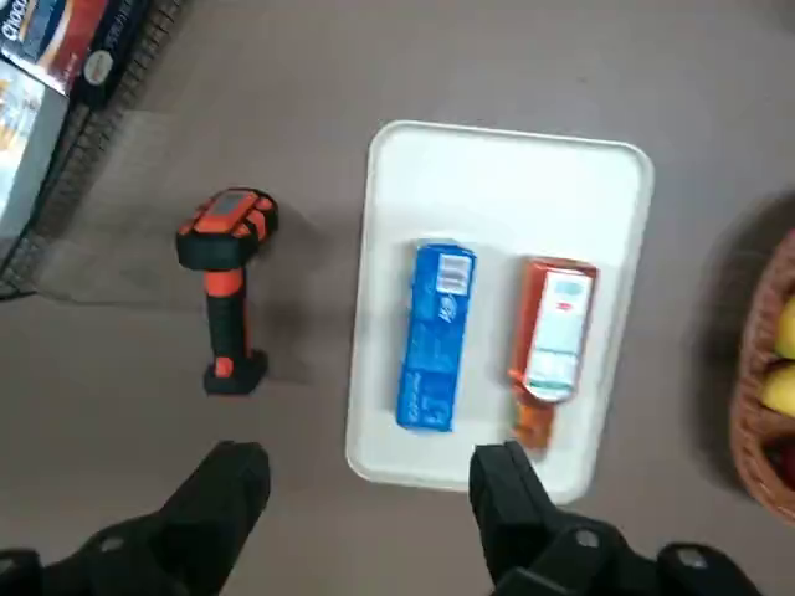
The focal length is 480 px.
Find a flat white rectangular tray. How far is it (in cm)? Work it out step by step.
Pixel: (497, 168)
Opposite edges: (357, 299), (623, 327)
Size in the image = √((623 − 357)² + (327 − 299)²) = 267 px
Actual size ≈ 27.1 cm
Distance from the camera = focal length × actual size ÷ size in the image = 480 × 27.1 ÷ 267 = 48.7 cm
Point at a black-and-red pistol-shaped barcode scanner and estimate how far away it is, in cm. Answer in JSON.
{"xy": [230, 286], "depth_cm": 42.2}
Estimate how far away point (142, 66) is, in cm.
45.1
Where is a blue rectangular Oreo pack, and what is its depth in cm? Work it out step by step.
Pixel: (435, 337)
Opposite edges: (421, 429), (447, 244)
Size in the image = √((447 − 421)² + (429 − 244)²) = 187 px
Actual size ≈ 17.8 cm
Distance from the camera = focal length × actual size ÷ size in the image = 480 × 17.8 ÷ 187 = 45.7 cm
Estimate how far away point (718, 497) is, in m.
0.521
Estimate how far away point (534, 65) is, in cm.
43.5
